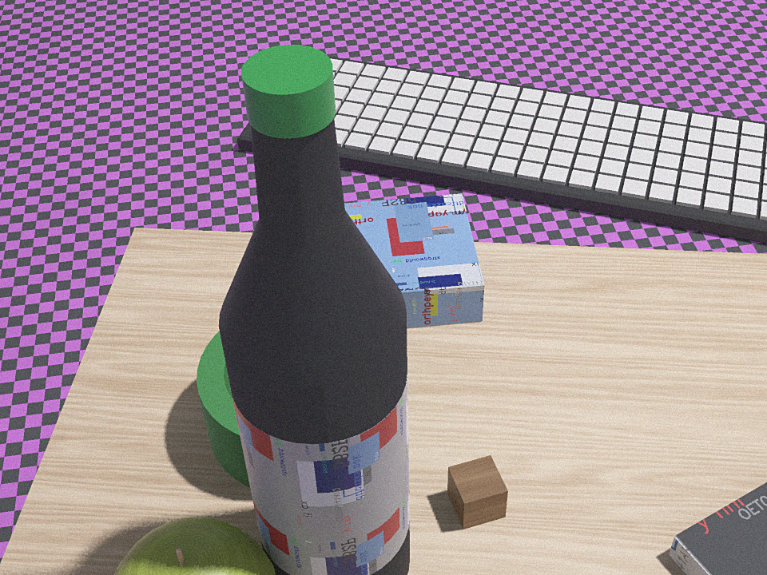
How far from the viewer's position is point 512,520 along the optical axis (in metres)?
0.561

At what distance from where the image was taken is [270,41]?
0.924 metres

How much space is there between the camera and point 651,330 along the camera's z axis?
660mm

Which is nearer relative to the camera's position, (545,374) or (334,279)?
(334,279)

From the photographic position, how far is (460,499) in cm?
54.7

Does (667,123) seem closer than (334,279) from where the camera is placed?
No

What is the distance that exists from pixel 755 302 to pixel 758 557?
0.207 metres

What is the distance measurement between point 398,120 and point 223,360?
0.967 ft

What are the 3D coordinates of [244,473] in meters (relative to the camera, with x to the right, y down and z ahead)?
(-0.078, 0.104, 0.574)

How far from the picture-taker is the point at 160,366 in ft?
2.126

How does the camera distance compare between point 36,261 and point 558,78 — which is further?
point 558,78

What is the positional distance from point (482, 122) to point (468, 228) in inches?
5.92

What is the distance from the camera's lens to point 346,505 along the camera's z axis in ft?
1.471

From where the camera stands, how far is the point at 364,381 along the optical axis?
1.307 ft

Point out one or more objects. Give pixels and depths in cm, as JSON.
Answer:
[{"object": "bottle", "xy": [315, 343], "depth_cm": 38.4}, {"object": "block", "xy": [477, 492], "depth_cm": 54.6}]

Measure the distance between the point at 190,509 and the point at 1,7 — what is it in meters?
0.620

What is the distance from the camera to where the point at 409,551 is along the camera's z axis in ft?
1.759

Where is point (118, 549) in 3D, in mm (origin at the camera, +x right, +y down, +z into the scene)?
(-142, 141, 555)
